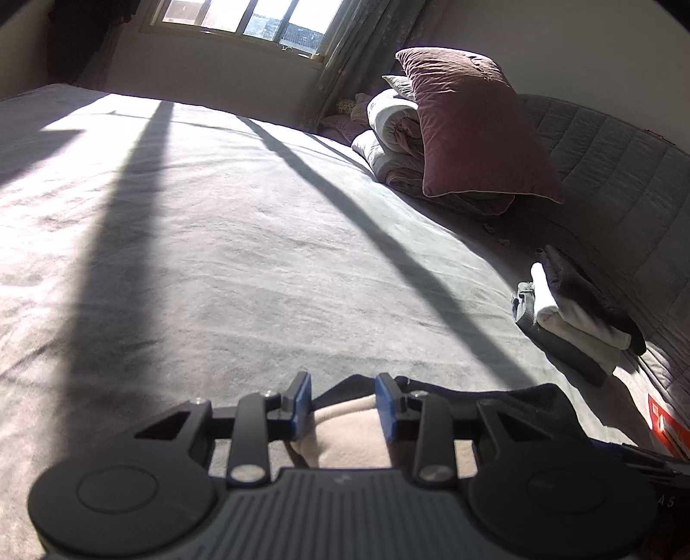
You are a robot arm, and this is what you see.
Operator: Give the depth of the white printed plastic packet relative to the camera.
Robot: There isn't a white printed plastic packet in this view.
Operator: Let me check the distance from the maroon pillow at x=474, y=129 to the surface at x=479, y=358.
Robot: 26.6 inches
